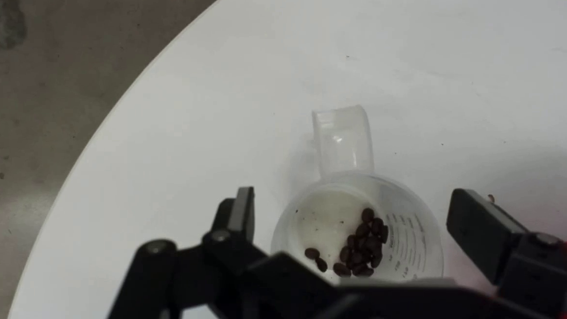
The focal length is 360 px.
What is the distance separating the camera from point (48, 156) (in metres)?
1.010

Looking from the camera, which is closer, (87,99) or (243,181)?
(243,181)

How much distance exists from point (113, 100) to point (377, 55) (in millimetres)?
935

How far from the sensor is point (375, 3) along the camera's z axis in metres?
0.264

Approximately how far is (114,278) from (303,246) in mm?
145

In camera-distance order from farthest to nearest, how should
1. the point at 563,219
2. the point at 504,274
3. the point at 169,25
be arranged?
1. the point at 169,25
2. the point at 563,219
3. the point at 504,274

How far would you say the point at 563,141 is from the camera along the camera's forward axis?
0.827ft

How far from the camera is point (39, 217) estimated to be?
101.0 centimetres

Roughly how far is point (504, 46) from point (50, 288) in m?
0.381

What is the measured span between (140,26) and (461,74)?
3.125 ft

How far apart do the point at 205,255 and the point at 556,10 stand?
29.6 cm

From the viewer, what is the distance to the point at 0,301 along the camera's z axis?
995 millimetres

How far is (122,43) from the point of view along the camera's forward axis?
997 millimetres

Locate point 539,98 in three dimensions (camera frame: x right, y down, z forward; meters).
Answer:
(0.182, -0.043, 0.254)

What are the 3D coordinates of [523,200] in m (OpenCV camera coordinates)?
(0.169, 0.029, 0.252)

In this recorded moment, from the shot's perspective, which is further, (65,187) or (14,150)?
(14,150)

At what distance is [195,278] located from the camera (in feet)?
0.358

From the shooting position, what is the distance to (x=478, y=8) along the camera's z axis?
25.9cm

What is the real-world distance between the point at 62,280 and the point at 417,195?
0.893ft

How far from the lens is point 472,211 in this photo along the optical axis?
0.143 m

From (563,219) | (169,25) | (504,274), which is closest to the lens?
(504,274)

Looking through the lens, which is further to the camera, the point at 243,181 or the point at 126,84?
the point at 126,84

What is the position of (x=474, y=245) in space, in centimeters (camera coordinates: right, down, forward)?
(7.5, 3.4, 14.1)
